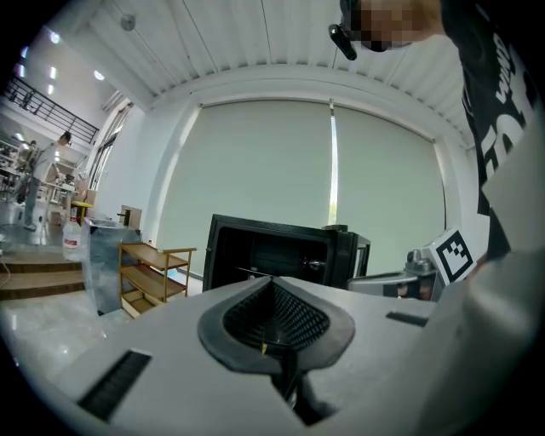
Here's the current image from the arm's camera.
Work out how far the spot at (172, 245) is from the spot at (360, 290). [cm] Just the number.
160.3
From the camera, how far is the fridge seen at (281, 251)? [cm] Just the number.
64.5
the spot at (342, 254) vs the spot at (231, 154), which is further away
spot at (231, 154)
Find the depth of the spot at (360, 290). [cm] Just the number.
15.1
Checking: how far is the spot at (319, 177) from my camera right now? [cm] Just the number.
111.4
